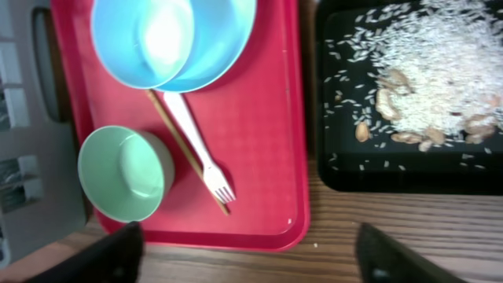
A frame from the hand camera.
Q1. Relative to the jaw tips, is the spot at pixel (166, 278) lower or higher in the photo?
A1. The spot at pixel (166, 278) is lower in the photo.

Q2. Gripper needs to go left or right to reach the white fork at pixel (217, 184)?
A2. It's left for the white fork at pixel (217, 184).

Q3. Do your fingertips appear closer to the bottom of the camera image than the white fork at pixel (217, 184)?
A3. Yes.

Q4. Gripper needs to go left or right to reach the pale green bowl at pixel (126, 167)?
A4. It's left for the pale green bowl at pixel (126, 167).

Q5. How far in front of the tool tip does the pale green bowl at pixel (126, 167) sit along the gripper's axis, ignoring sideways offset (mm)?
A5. 226 millimeters forward.

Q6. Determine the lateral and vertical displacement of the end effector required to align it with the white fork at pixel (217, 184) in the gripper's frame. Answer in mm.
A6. In the gripper's frame, pointing the fingers straight at the white fork at pixel (217, 184) calls for a shift of 40 millimeters left and 108 millimeters down.

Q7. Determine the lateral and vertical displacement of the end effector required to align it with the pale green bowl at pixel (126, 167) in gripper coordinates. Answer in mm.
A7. To center the pale green bowl at pixel (126, 167) on the tool axis, the gripper moves 167 millimeters left and 106 millimeters down.

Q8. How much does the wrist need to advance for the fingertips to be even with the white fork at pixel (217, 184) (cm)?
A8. About 19.1 centimeters, forward only.

